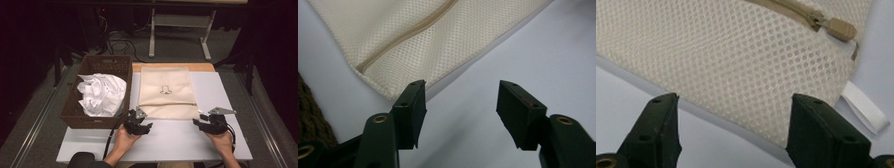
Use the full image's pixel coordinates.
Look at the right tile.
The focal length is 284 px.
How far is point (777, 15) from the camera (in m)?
0.158
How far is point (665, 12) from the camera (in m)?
0.186
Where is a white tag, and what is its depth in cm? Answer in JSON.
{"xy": [864, 108], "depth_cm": 16.3}
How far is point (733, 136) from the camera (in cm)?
16.7
